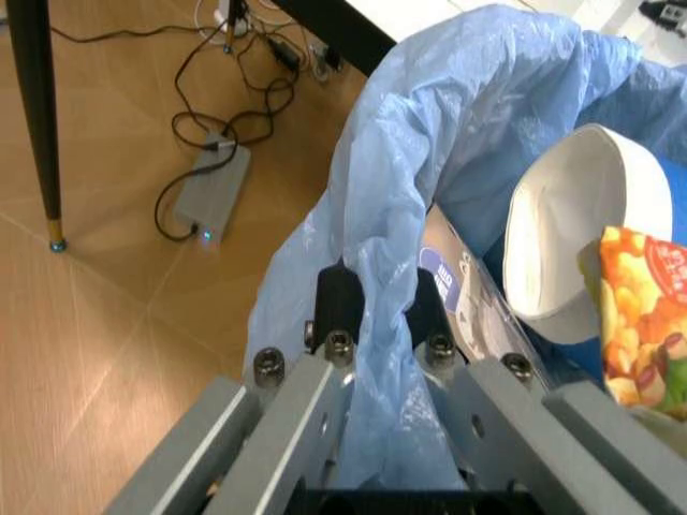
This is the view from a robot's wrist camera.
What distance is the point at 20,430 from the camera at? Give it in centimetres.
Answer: 69.3
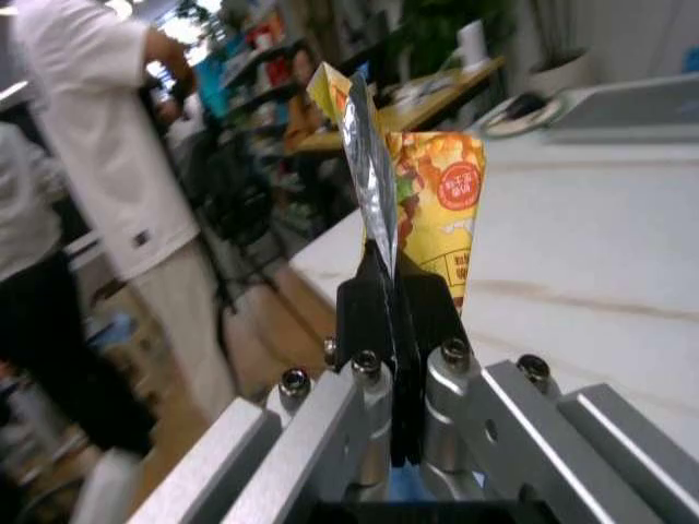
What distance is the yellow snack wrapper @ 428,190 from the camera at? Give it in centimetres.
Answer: 15.4
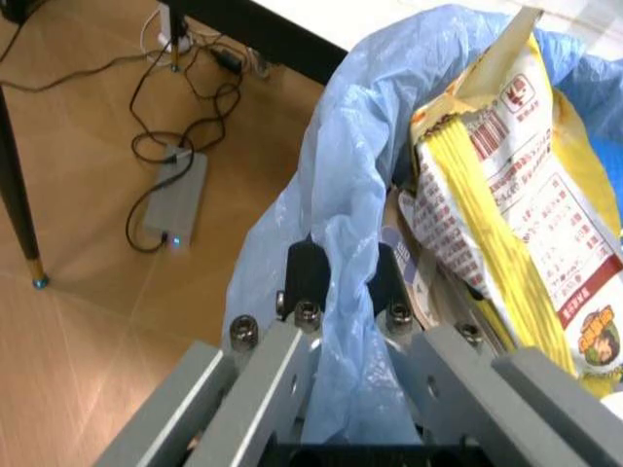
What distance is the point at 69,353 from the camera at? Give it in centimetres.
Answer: 78.0
